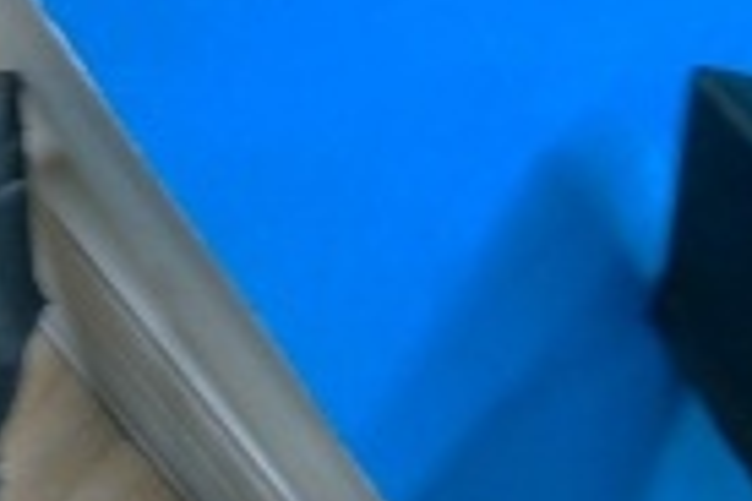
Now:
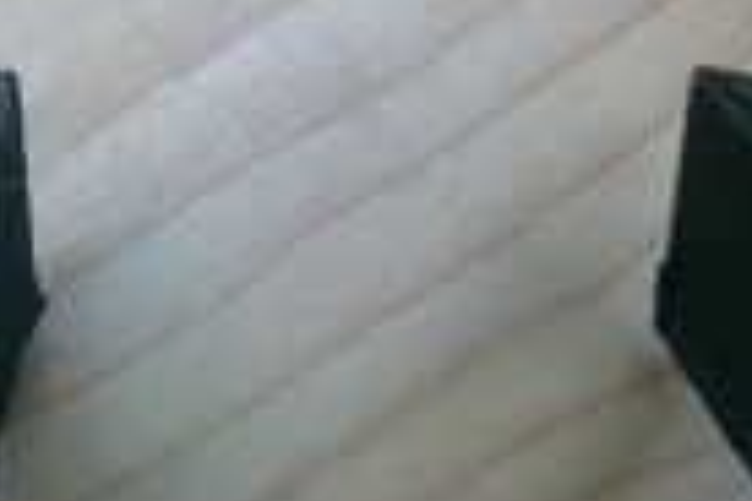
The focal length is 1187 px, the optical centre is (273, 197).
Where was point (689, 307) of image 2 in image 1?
on the gripper
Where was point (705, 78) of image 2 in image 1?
on the gripper
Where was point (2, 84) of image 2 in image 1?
on the gripper
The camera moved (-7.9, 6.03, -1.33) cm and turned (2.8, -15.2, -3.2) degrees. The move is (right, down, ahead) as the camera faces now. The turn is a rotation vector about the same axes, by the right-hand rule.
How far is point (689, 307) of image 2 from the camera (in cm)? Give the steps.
Match in image 1: it moves with the camera, so can't triangulate
Depth ~ 9.8 cm
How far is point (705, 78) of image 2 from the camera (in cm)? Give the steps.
Match in image 1: it moves with the camera, so can't triangulate
Depth ~ 9.5 cm
